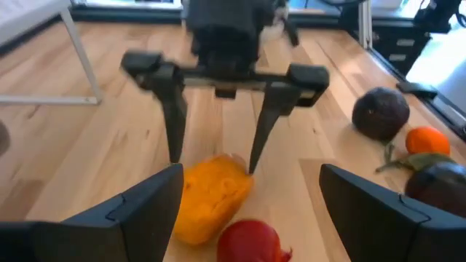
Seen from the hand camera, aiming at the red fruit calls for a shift down.
